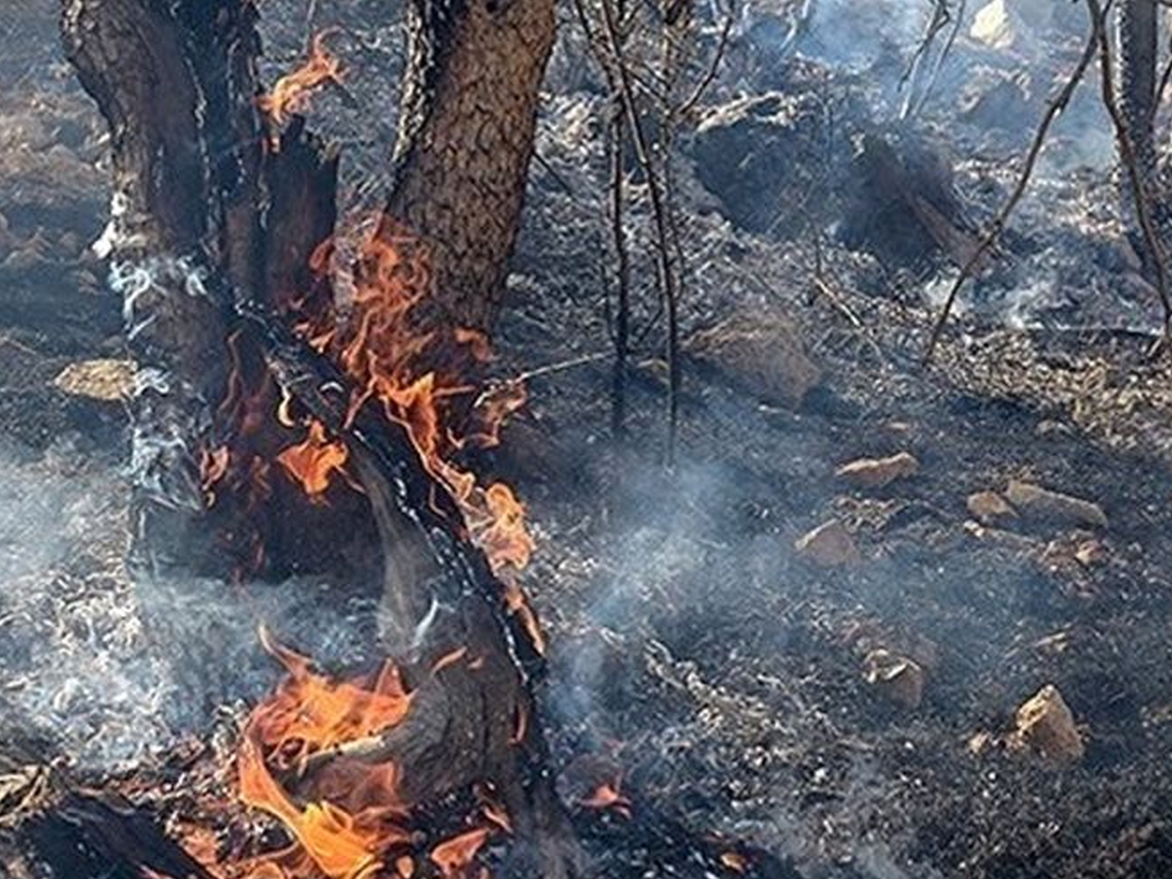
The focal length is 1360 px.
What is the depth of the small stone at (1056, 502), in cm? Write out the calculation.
Endpoints: (1003, 491), (1107, 524)
Actual size ≈ 40.9 cm
Apparent size = √((1107 − 1003)² + (524 − 491)²) = 109 px
Distance from the camera = focal length × actual size ÷ apparent size = 1360 × 40.9 ÷ 109 = 510.3 cm
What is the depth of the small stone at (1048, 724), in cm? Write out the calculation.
Endpoints: (1051, 684), (1051, 762)
Actual size ≈ 21.8 cm
Apparent size = 762 − 684 = 78 px
Distance from the camera = focal length × actual size ÷ apparent size = 1360 × 21.8 ÷ 78 = 380.1 cm
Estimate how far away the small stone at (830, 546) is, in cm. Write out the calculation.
Endpoints: (794, 547), (857, 547)
Actual size ≈ 21.9 cm
Apparent size = 857 − 794 = 63 px
Distance from the camera = focal length × actual size ÷ apparent size = 1360 × 21.9 ÷ 63 = 472.8 cm
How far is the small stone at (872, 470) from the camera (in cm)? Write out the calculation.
Endpoints: (838, 478), (919, 464)
Actual size ≈ 31.9 cm
Apparent size = √((919 − 838)² + (478 − 464)²) = 82 px
Distance from the camera = focal length × actual size ÷ apparent size = 1360 × 31.9 ÷ 82 = 529.1 cm
